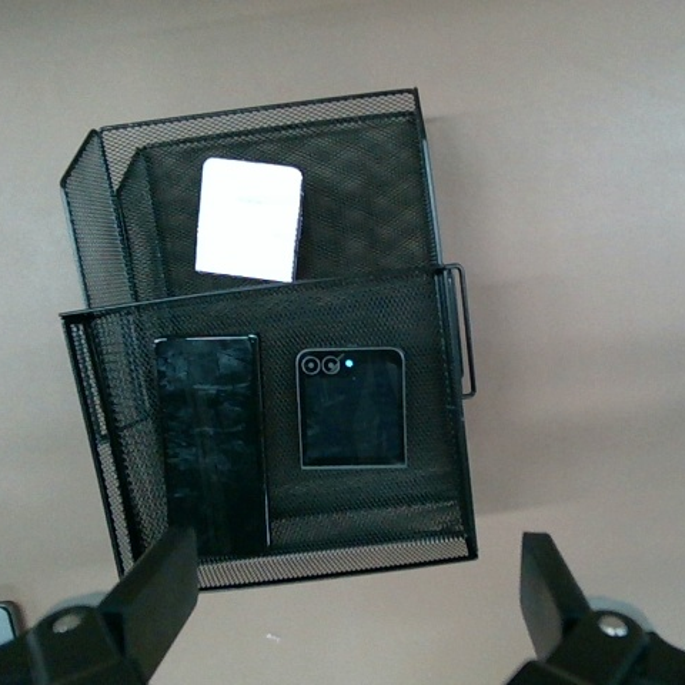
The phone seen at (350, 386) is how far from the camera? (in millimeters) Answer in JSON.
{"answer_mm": 365}

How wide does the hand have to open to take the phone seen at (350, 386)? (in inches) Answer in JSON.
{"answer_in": 2.8}

